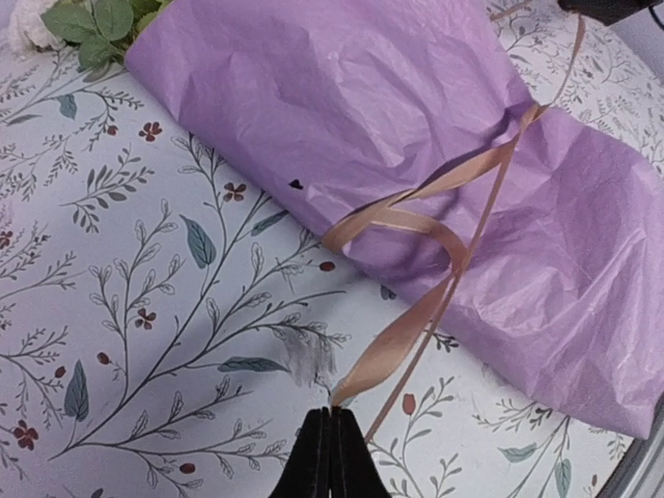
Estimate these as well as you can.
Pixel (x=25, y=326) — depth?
15.2cm.

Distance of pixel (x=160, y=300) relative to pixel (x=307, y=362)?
8.4cm.

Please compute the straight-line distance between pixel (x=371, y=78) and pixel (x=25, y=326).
24.0cm.

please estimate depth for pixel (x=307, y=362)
16.9cm.

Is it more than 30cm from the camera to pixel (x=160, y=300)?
Nope.

